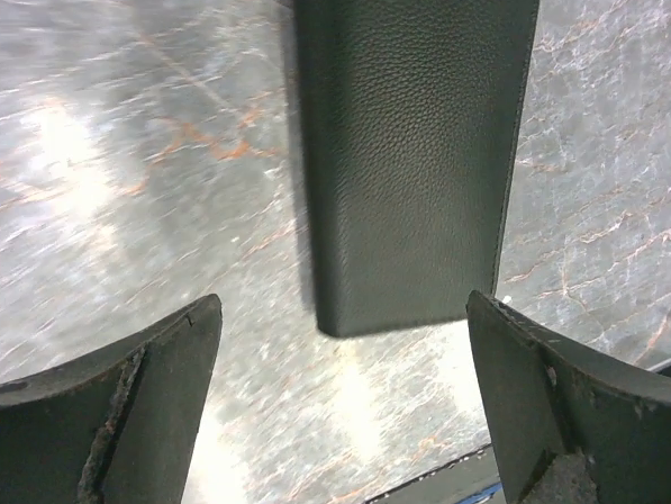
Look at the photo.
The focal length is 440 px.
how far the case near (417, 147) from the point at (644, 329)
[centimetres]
distance from the case near (417, 147) to the point at (644, 329) is roughly 32.4 centimetres

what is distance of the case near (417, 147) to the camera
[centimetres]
The distance from the camera to the case near (417, 147) comes out to 21.9 centimetres.

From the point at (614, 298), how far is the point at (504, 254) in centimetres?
The point at (614, 298) and the point at (504, 254) sit about 14.0 centimetres from each other.

